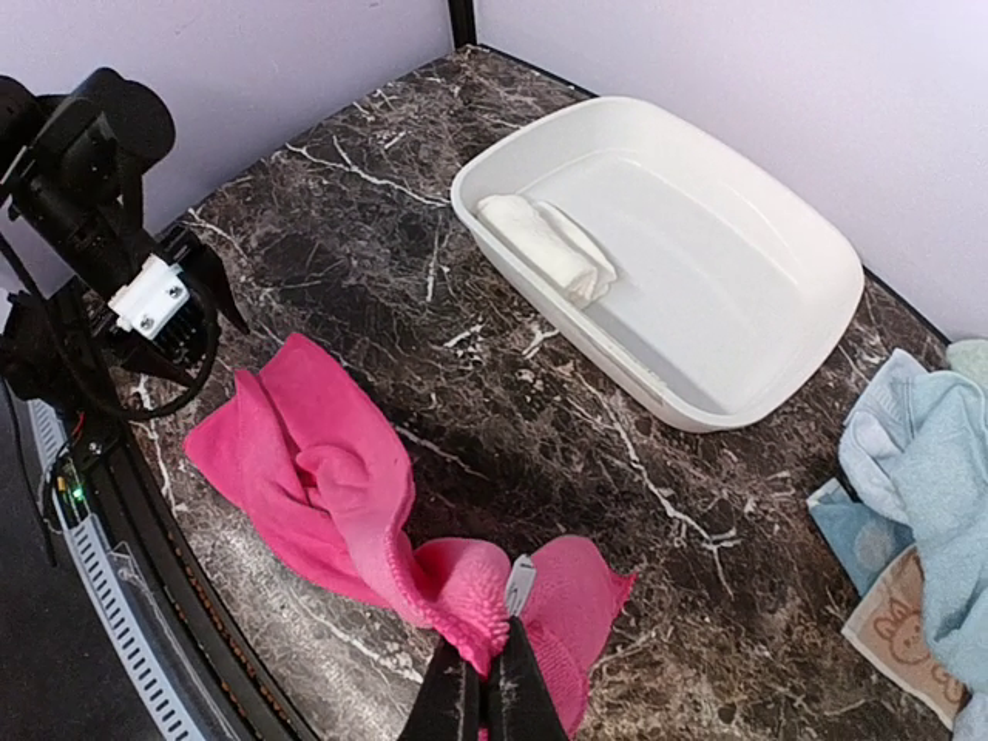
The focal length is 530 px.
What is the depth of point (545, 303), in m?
0.433
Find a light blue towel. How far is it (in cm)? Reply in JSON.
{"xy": [914, 443], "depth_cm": 33.0}
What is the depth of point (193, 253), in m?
0.321
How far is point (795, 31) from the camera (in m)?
0.400
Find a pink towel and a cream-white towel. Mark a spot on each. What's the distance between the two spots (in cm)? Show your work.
Pink towel: at (300, 448), depth ~ 41.9 cm
Cream-white towel: at (541, 232), depth ~ 46.0 cm
Offset in the image plane ~ 27.7 cm
Depth offset = 46.0 - 41.9 = 4.1 cm
Distance = sqrt(offset in the image plane**2 + depth offset**2) = sqrt(27.7**2 + 4.1**2) = 28.0 cm
